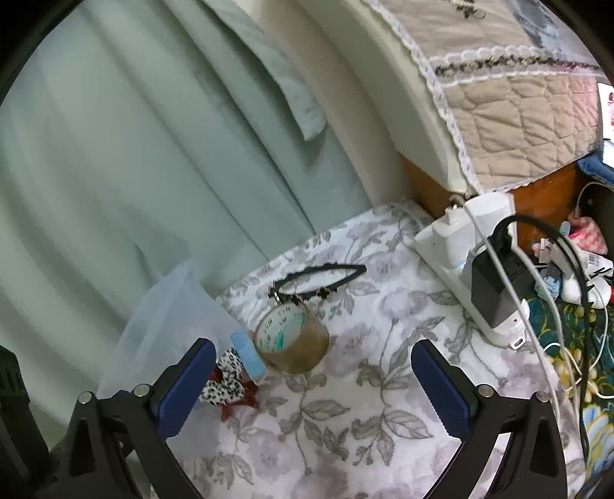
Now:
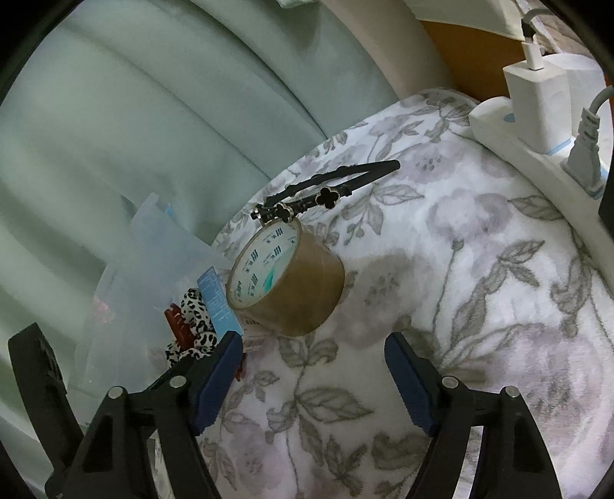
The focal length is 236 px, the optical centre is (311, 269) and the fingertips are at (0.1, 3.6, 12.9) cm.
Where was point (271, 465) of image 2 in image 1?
[283, 458]
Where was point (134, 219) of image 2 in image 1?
[164, 278]
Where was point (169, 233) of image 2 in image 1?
[197, 295]
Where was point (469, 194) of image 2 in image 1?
[406, 291]
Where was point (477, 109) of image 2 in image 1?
[418, 235]
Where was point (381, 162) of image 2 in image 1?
[354, 265]
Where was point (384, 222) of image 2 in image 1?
[354, 306]
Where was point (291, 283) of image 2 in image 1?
[300, 342]
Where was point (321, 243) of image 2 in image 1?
[314, 316]
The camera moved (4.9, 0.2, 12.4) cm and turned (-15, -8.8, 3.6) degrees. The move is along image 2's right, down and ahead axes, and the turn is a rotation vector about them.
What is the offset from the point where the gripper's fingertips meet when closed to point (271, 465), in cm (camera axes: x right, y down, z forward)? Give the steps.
Same point in image 1: (283, 458)
Lens distortion: large, but it has little effect on this depth
Without the rotation = (283, 458) rotated by (15, 8.8, -3.6) degrees = (329, 372)
Parallax in y = 372 - 465 = -93 px
Pixels from centre = 372 - 269 = 103 px
Depth = (focal length * move down - pixels from centre * move ahead) / parallax = (236 * 0.2 - 103 * 12.4) / (-93) = (47.2 - 1277.2) / (-93) = -1230 / (-93) = 13.2 cm
Right of the camera ~ -3.1 cm
Down from the camera ~ 15.0 cm
Offset = (right, down, depth) - fingertips = (-3.1, 15.0, 13.2) - (0.1, 3.6, 12.9) = (-3.2, 11.4, 0.3) cm
Is that point where the fingertips would close? no
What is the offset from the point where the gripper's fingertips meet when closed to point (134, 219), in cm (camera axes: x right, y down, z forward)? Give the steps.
Same point in image 1: (164, 278)
Lens distortion: too large to triangulate
Depth by eye ~ 21.4 cm
Right of the camera ~ -20.7 cm
Down from the camera ~ -5.9 cm
Offset = (right, down, depth) - fingertips = (-20.7, -5.9, 21.4) - (0.1, 3.6, 12.9) = (-20.8, -9.5, 8.5) cm
Is that point where the fingertips would close? no
